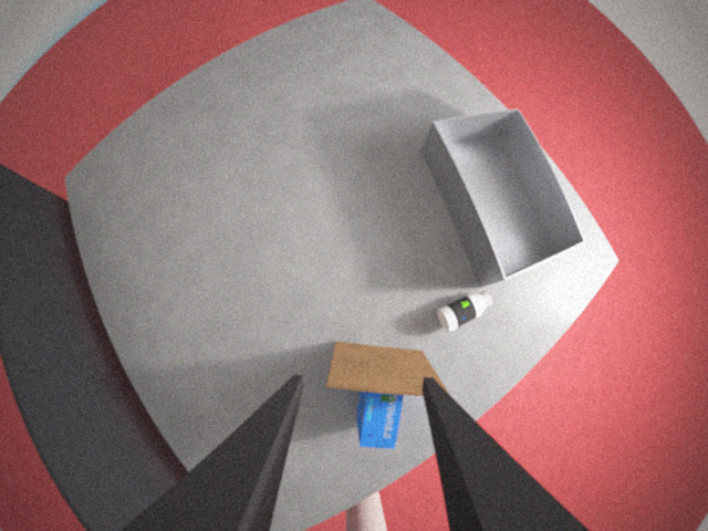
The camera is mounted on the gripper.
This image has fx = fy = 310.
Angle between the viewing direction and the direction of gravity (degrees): 11
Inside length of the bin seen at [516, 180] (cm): 30.0
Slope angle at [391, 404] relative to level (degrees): 0
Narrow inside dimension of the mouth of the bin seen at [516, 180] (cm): 20.7
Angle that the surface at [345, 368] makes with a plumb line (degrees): 14
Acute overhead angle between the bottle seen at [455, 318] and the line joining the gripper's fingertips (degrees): 25
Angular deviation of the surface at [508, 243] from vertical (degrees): 90
